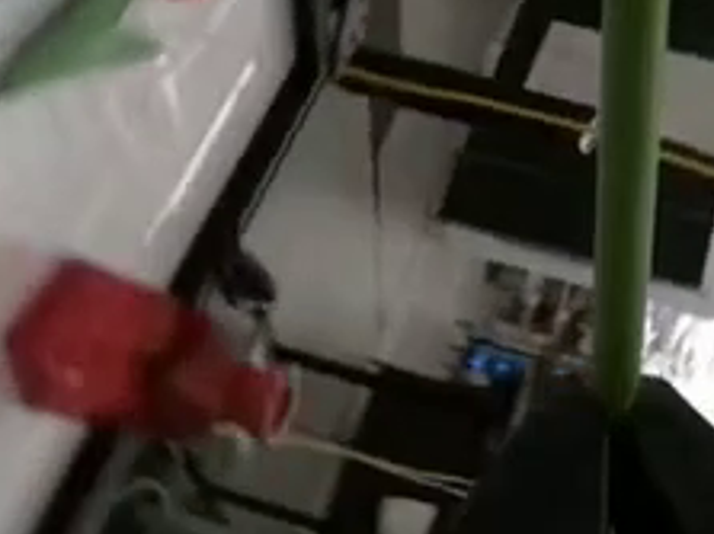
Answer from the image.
**In this photo, does pixel x=264, y=417 lie less than 0.18 m from the point the shot was taken from?**
no

**Pixel x=43, y=62 — depth? A rough figure will do.**
about 0.40 m

**Tell me the distance from the viewpoint to pixel x=283, y=401. A rough figure will do.**
about 0.46 m

**What distance is pixel x=11, y=129 from the camera at? A rough figure will do.**
about 0.41 m

**Quick check: how far is pixel x=264, y=417 from pixel x=43, y=62? A rough figure will do.**
about 0.17 m

**Not the pixel distance, the real one: how far is pixel x=11, y=129 from pixel x=283, y=401? A rough figure will do.**
about 0.15 m

